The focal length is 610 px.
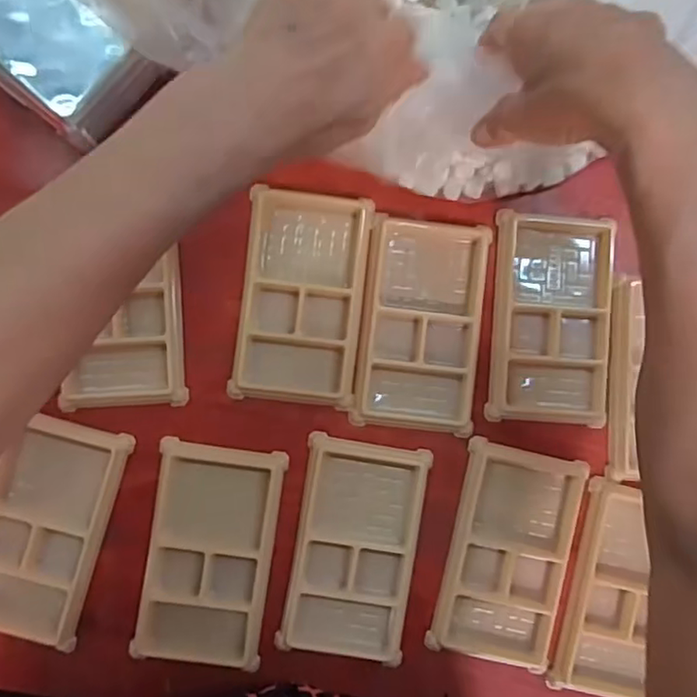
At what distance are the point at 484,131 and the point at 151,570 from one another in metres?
0.331

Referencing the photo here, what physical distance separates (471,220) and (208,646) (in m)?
0.329

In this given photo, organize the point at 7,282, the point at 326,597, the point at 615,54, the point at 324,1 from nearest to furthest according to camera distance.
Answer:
the point at 7,282
the point at 615,54
the point at 324,1
the point at 326,597

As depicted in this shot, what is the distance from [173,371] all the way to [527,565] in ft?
0.871

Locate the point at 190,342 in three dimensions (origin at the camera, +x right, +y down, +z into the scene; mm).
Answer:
(-104, -4, 397)

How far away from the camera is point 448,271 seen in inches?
16.24

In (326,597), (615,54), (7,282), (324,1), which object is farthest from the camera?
(326,597)

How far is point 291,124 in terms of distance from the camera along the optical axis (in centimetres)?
27.3

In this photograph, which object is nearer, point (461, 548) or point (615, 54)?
point (615, 54)

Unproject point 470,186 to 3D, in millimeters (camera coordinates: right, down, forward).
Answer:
(80, -107, 406)

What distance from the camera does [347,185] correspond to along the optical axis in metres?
0.410

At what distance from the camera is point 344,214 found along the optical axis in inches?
16.04

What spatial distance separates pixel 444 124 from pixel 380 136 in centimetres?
4.2

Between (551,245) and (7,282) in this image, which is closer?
(7,282)

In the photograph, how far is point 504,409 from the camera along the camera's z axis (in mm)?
396

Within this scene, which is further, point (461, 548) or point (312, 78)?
point (461, 548)

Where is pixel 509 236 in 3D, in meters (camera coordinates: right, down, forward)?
(0.106, -0.074, 0.404)

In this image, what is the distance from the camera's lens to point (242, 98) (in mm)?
259

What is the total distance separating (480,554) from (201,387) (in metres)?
0.214

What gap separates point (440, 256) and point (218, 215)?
0.150 meters

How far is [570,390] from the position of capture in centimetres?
41.0

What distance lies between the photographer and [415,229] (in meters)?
0.411

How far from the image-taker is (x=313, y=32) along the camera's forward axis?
0.277 m
